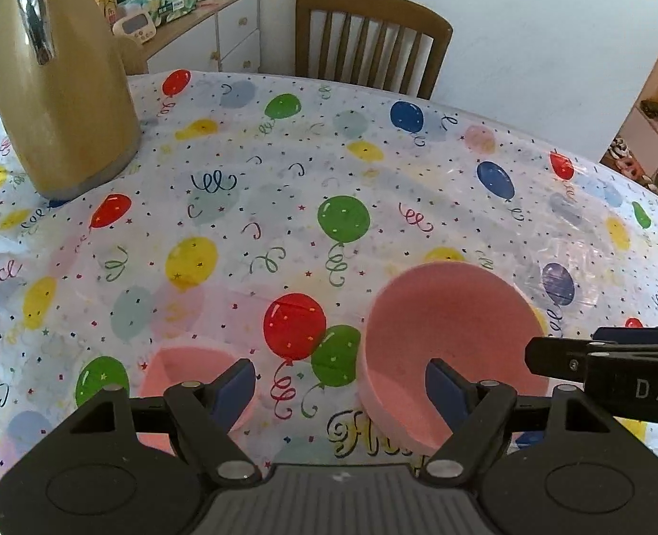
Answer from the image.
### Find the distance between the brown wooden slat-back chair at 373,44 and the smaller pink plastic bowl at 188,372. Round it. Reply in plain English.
Straight-line distance, the brown wooden slat-back chair at 373,44 to the smaller pink plastic bowl at 188,372: 1.01 metres.

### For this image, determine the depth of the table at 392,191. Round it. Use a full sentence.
Seen from the camera, the table at 392,191 lies at a depth of 0.31 metres.

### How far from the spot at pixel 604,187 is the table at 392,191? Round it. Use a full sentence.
Between the table at 392,191 and the spot at pixel 604,187, the distance is 0.32 metres.

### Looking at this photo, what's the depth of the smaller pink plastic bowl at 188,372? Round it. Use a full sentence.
The distance between the lens and the smaller pink plastic bowl at 188,372 is 0.19 metres.

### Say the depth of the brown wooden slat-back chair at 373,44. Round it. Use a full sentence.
The range from the camera to the brown wooden slat-back chair at 373,44 is 0.88 metres.

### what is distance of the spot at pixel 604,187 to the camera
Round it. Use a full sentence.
The spot at pixel 604,187 is at a depth of 0.37 metres.

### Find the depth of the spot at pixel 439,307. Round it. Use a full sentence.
The range from the camera to the spot at pixel 439,307 is 0.21 metres.

